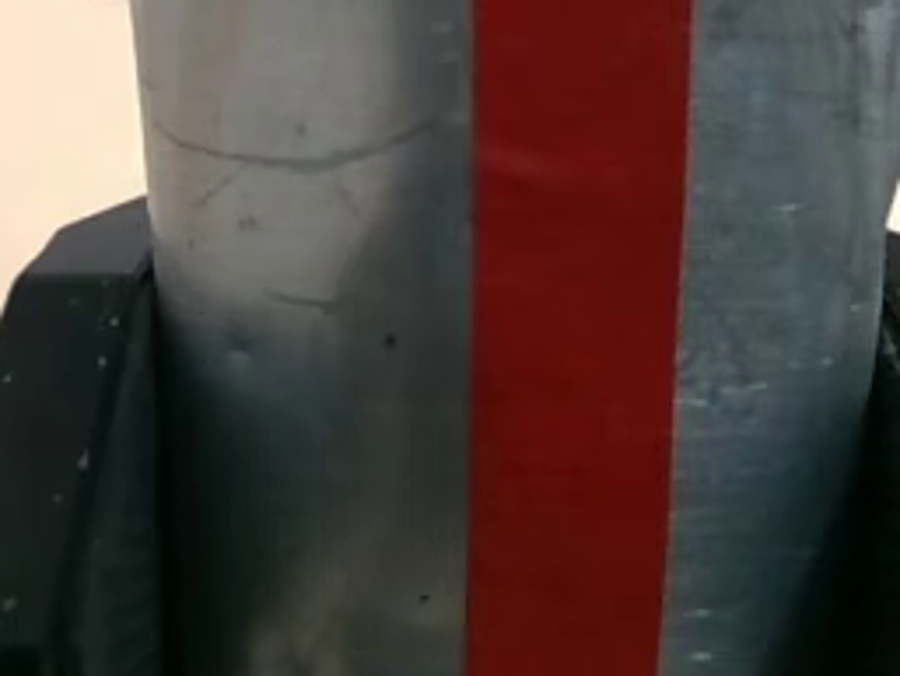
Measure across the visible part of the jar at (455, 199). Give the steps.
Real size ~ 3.8 cm
Edge pixels: (148, 199), (887, 199)
Apparent size = 887 - 148 = 739 px
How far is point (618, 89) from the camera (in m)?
0.06
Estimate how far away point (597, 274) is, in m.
0.06
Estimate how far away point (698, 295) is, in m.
0.06
